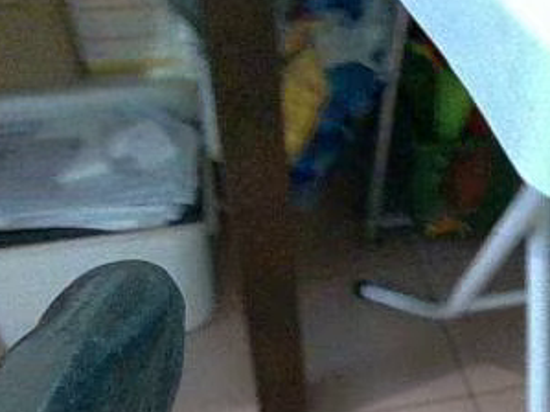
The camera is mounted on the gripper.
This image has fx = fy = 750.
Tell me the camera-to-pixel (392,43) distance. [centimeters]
roughly 90 cm
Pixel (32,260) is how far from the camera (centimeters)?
roughly 96 cm
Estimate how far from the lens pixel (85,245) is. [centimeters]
roughly 95 cm
